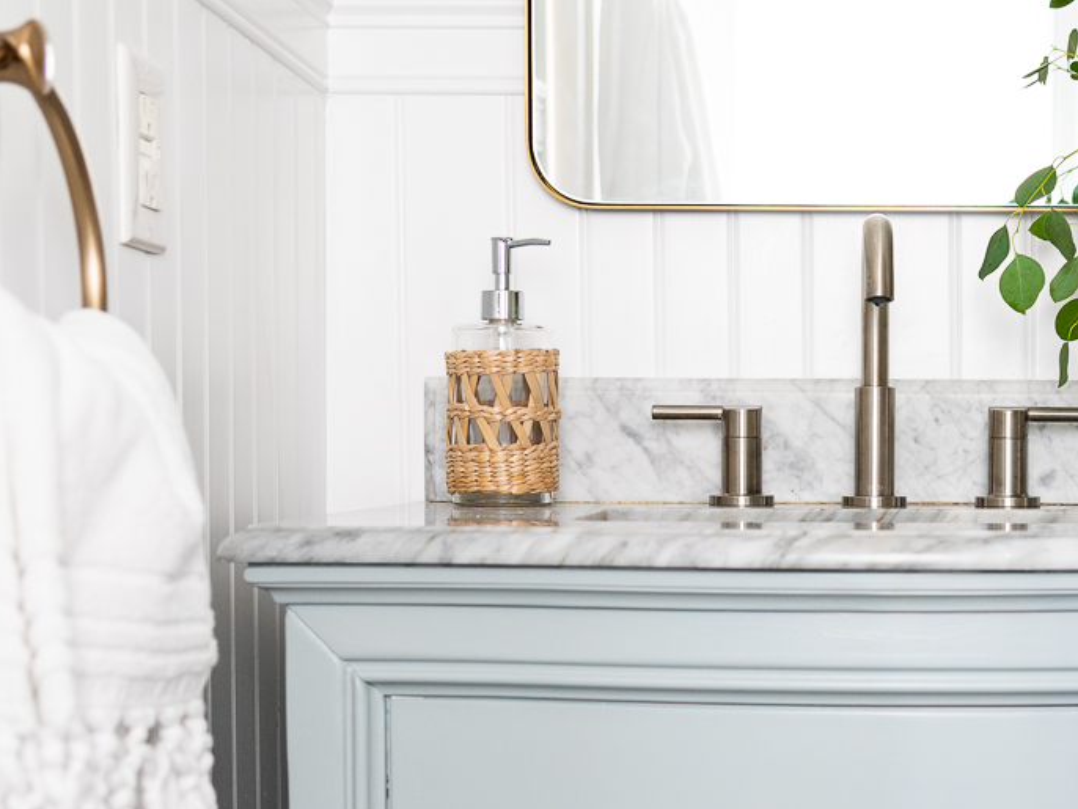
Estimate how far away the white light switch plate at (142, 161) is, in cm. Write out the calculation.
Endpoints: (141, 57), (143, 250)
True span ≈ 11.9 cm
Span in pixels = √((143 - 141)² + (250 - 57)²) = 193 px
Focal length ≈ 1740 px
Distance from the camera = focal length · true span / span in pixels = 1740 · 11.9 / 193 = 107.3 cm
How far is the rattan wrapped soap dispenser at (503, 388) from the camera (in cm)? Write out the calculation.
Endpoints: (503, 235), (503, 507)
True span ≈ 20.8 cm
Span in pixels = 507 - 235 = 272 px
Distance from the camera = focal length · true span / span in pixels = 1740 · 20.8 / 272 = 133.1 cm
